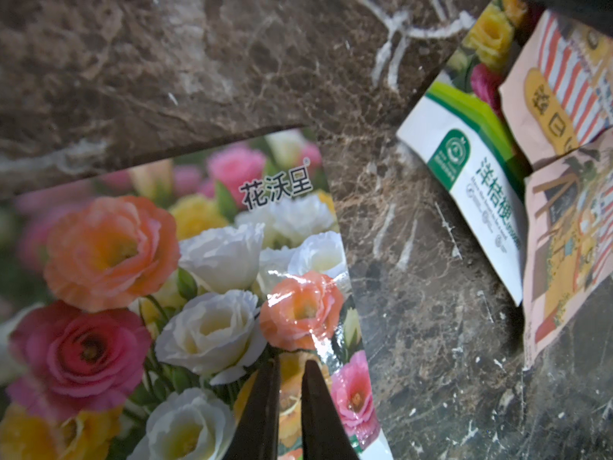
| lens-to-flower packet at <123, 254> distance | 7.2 cm |
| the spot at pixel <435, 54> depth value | 12.2 cm |
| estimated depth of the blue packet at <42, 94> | can't see any blue packet |
